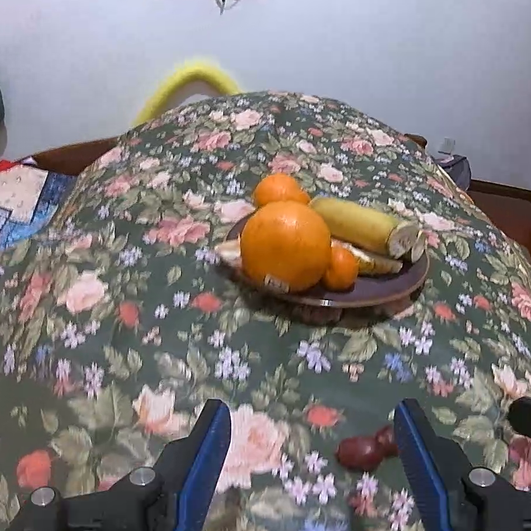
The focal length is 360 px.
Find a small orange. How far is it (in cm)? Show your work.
Position in the image: (343, 267)
Edge pixels: (335, 290), (348, 249)
Size in the image = sqrt((348 - 335)^2 + (290 - 249)^2) = 43 px
True size ≈ 3.6 cm
Depth = focal length * true size / size in the image = 360 * 3.6 / 43 = 30.1 cm
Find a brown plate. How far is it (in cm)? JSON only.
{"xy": [374, 294], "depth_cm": 29.4}
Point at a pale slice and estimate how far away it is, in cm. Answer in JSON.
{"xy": [374, 261], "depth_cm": 30.9}
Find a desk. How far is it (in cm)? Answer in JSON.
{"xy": [91, 360], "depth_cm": 20.7}
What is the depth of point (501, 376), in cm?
26.7
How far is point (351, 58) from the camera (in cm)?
122.1
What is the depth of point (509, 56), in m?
1.265
